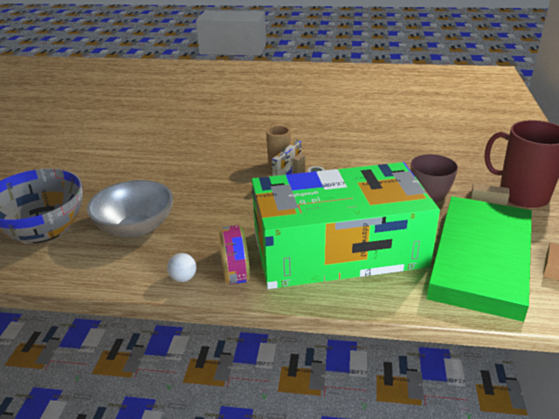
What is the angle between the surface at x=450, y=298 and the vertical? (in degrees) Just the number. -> 0
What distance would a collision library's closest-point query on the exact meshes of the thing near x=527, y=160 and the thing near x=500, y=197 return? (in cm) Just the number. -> 1
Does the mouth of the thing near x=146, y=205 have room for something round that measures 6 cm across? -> yes
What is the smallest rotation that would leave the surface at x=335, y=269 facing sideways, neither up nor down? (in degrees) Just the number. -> 0
